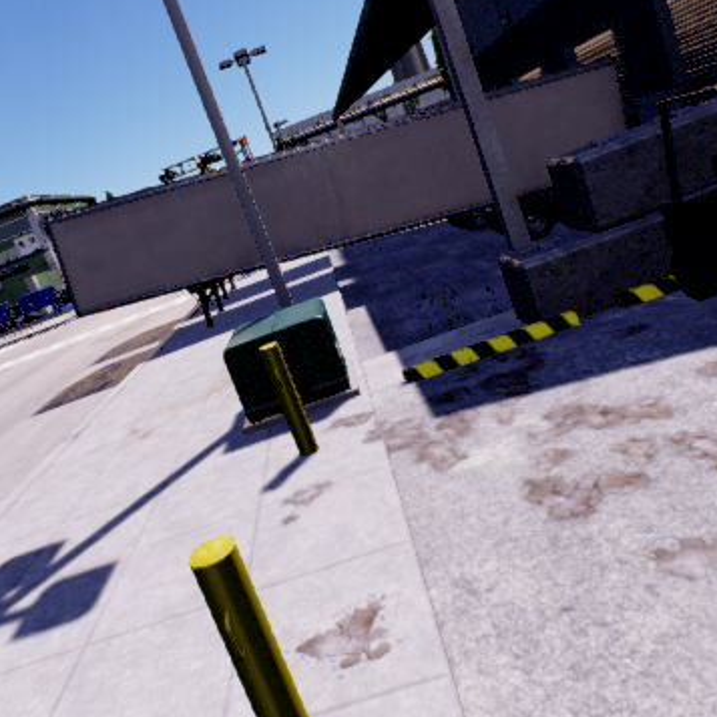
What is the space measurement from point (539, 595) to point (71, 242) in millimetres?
15842

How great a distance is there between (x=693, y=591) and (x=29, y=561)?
5.87m

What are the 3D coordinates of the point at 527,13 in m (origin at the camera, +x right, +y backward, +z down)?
(5.26, -20.15, -11.03)

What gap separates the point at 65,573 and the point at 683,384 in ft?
18.9

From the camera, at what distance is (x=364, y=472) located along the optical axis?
587 cm

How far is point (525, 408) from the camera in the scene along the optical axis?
20.9ft

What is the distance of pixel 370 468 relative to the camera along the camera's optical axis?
5904mm

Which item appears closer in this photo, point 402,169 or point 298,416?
point 298,416

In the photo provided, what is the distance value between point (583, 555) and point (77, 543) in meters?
4.85

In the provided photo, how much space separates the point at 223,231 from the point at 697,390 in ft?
43.4

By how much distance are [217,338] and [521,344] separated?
8.90 m

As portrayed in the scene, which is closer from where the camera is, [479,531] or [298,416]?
[479,531]

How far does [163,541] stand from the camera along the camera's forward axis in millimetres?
5890

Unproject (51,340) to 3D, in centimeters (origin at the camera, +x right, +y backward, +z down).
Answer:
(-1850, -3667, -116)

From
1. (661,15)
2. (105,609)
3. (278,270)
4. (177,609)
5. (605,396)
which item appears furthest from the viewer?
(661,15)

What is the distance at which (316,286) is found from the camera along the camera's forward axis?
17638 millimetres

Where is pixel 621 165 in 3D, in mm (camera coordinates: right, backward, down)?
(3115, -7961, -2365)

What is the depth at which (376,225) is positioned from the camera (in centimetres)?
1693

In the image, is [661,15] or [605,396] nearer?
[605,396]

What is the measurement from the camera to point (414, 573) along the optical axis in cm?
430

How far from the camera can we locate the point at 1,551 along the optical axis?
697 cm

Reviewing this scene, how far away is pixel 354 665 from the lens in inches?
146

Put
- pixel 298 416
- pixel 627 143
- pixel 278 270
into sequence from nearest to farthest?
1. pixel 298 416
2. pixel 627 143
3. pixel 278 270
